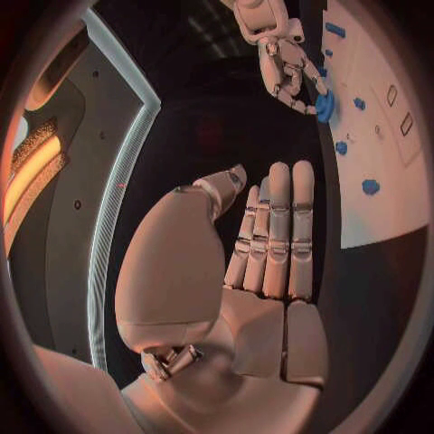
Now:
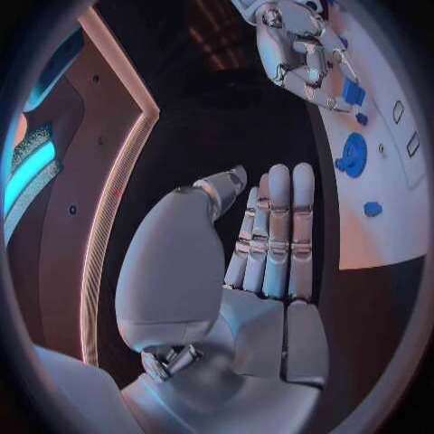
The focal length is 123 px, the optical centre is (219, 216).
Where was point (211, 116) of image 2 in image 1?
[213, 105]
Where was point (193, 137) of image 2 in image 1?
[196, 127]
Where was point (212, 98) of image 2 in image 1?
[214, 87]
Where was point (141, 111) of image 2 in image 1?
[142, 103]
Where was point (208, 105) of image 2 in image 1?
[210, 94]
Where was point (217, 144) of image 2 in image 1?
[220, 132]
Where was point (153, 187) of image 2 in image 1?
[156, 178]
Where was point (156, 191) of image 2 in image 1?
[160, 181]
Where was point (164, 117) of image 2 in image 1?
[165, 107]
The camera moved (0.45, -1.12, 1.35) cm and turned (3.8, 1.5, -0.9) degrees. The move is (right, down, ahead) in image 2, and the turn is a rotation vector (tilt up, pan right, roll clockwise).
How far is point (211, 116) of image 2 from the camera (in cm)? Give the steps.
In image 1: (213, 105)
Lens distortion: too large to triangulate
Estimated depth ≈ 100.9 cm
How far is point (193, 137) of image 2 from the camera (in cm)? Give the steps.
In image 1: (196, 127)
Lens distortion: too large to triangulate
Estimated depth ≈ 101.3 cm
